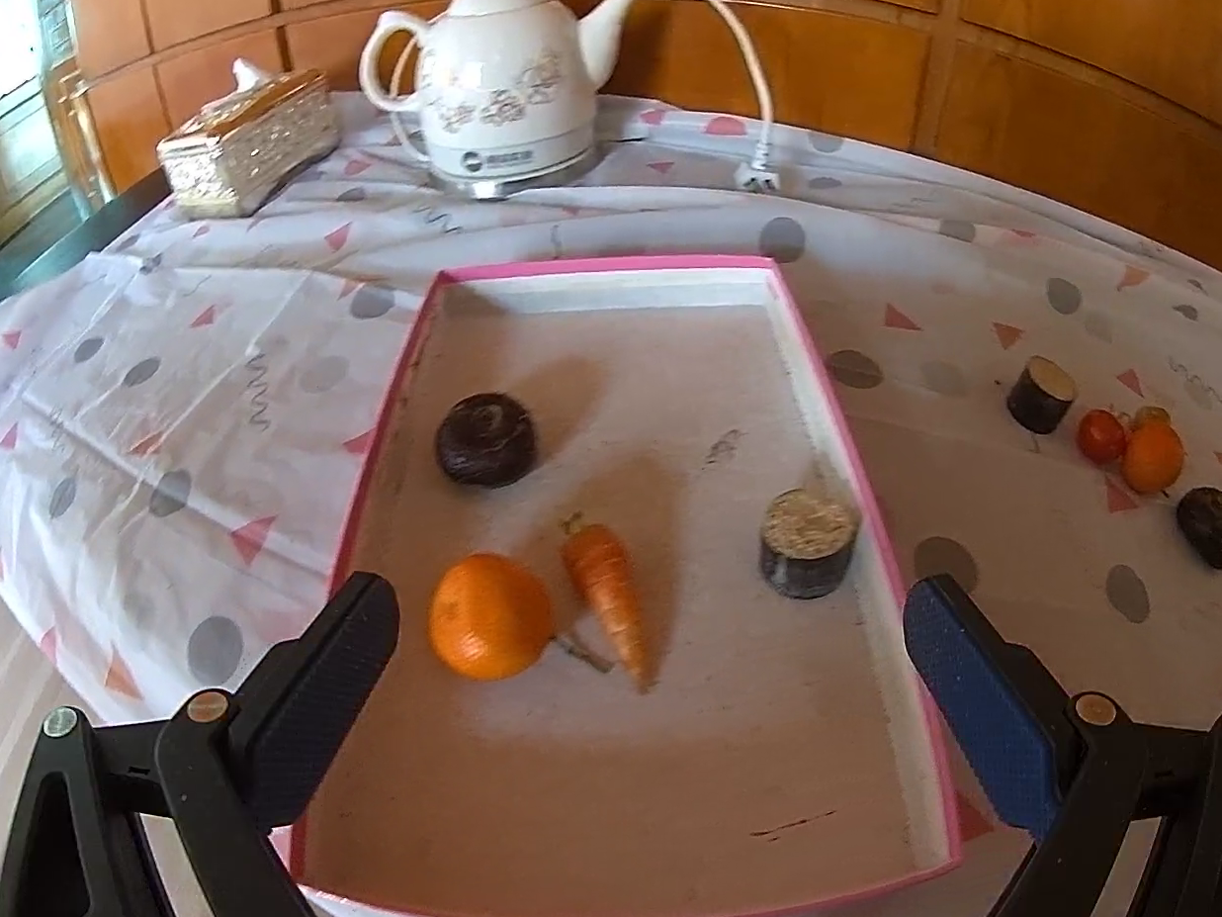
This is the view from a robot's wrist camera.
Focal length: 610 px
Question: In image coordinates where y increases downward, which object has the smaller y value: the white floral kettle or the dark round fruit located at 486,433?
Answer: The white floral kettle

Question: With image rows numbered from the top starting at zero, is the row number of the white floral kettle larger than that of the dark round fruit located at 486,433?
Answer: No

Question: Would the dark round fruit located at 486,433 need a longer hook than the white floral kettle to pull it in to the camera?
Answer: No

